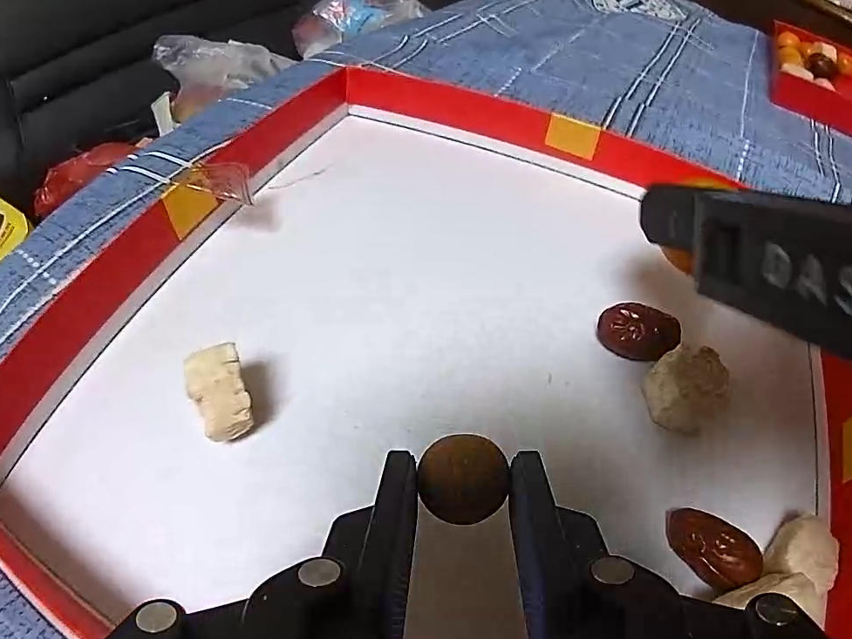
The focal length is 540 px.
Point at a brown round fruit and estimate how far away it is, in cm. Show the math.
Pixel: (465, 475)
Opposite edges: (463, 434), (463, 524)
Apparent span = 524 - 434 = 90 px
Real span ≈ 2.0 cm
Depth = focal length * real span / apparent span = 540 * 2.0 / 90 = 12.0 cm
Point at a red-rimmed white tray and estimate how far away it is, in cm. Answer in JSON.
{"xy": [426, 259], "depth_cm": 20.2}
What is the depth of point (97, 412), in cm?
14.5
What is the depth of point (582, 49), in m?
0.390
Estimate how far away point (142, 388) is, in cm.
15.3
